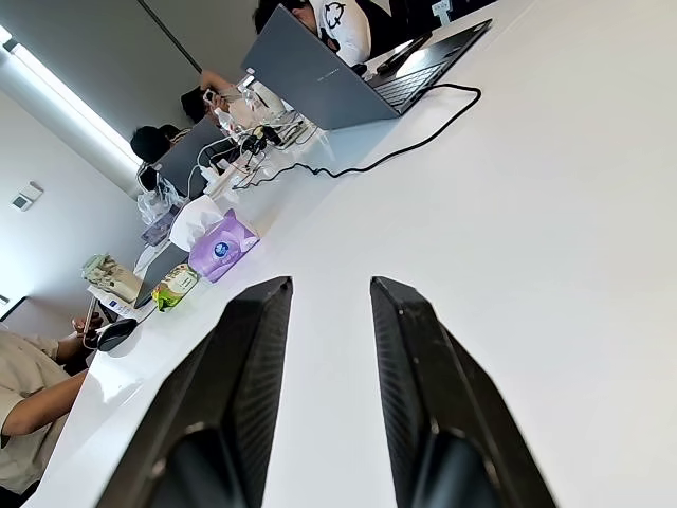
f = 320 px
**Next: overall length of the tissue box located at 222,248.**
11.3 cm

**the tissue box located at 222,248 how wide**
6.7 cm

**Tell me the distance from the camera to the tissue box located at 222,248.**
55.9 cm

